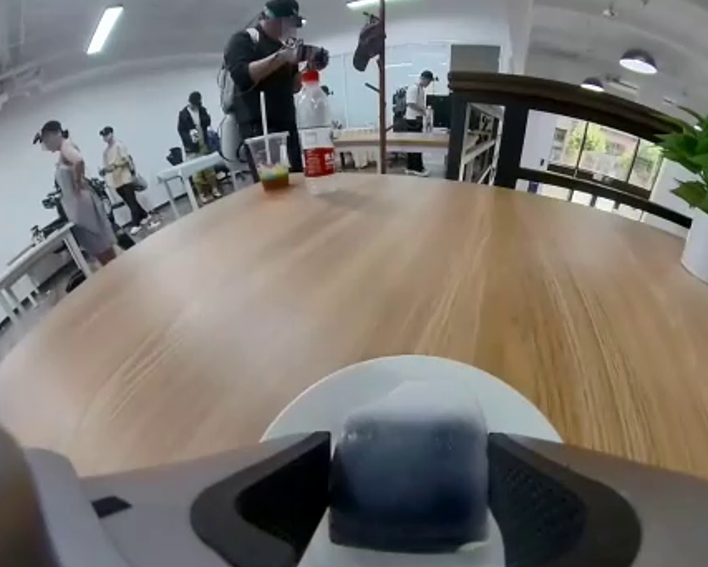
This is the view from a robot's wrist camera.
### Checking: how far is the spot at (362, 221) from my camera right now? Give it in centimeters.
~38.9 cm.

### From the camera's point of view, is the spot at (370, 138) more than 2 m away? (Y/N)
N.

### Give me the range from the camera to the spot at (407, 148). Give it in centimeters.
~139.5 cm.

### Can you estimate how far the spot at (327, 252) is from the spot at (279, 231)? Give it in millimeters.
~131 mm.

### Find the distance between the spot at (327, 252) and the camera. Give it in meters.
~0.318 m.

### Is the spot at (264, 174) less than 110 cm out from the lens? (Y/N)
Y.

